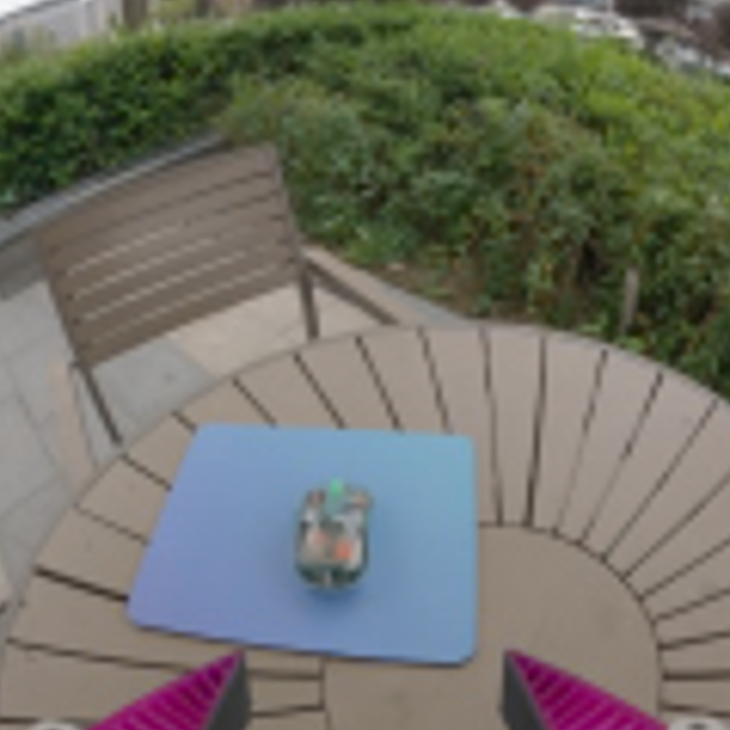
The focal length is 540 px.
Please tell me the depth of point <70, 223> as seen from the camera. Answer in cm.
~82.9 cm

Give the depth of point <334, 242> relative to the camera. Answer in cm.
~234.5 cm

Point <70, 223> from point <683, 407>, distance (cm)?
~96.9 cm

Measure how far point <598, 493> and point <131, 58> are from each other. Answer in cm.
~327.4 cm

